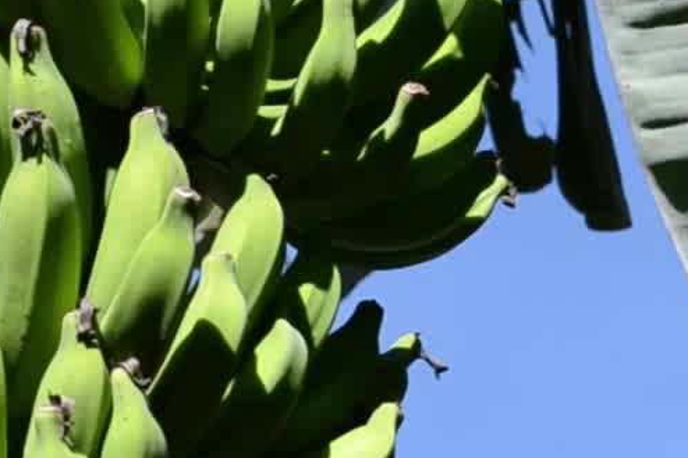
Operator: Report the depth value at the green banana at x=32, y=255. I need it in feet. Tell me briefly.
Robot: It's about 4.0ft away.
